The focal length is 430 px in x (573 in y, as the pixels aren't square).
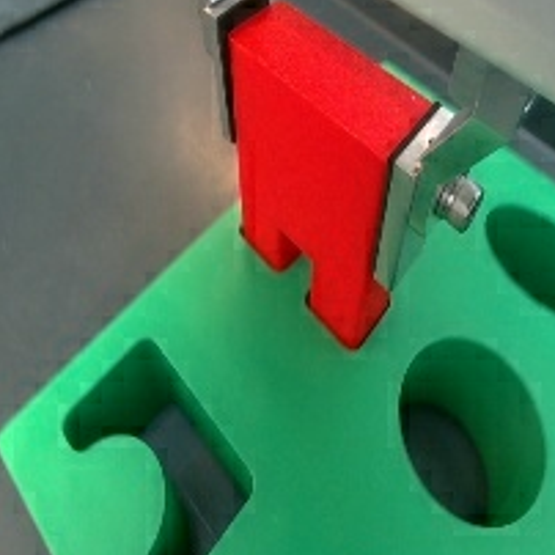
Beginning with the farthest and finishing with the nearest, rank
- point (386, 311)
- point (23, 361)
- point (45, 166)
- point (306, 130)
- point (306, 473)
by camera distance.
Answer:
point (45, 166) → point (23, 361) → point (386, 311) → point (306, 473) → point (306, 130)

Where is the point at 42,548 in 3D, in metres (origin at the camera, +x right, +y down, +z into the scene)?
(-0.096, 0.083, 0.177)

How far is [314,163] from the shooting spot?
0.408 feet

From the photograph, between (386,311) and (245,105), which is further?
(386,311)

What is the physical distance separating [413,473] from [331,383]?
0.036m

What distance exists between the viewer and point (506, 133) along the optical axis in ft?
0.285

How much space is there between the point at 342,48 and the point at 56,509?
0.138 meters

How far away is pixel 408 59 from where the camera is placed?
0.319 meters

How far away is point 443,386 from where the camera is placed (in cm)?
18.8

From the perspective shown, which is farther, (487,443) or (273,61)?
(487,443)

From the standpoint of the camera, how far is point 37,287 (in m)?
0.230

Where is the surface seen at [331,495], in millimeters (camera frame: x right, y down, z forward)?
(18, 53, 139)

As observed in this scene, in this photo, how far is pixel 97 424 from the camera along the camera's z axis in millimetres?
167

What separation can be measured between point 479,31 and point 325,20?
29.4 cm

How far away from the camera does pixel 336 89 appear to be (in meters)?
0.116

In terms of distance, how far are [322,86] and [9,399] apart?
0.182 metres

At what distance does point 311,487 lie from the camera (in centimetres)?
14.0

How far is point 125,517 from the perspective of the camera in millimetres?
136

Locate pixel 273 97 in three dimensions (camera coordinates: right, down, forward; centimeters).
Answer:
(-0.1, -3.9, 12.5)

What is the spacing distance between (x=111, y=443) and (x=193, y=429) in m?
0.052

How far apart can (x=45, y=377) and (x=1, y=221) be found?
8.6 centimetres

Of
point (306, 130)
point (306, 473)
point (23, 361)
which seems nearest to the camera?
point (306, 130)

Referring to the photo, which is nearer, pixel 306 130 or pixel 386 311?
pixel 306 130
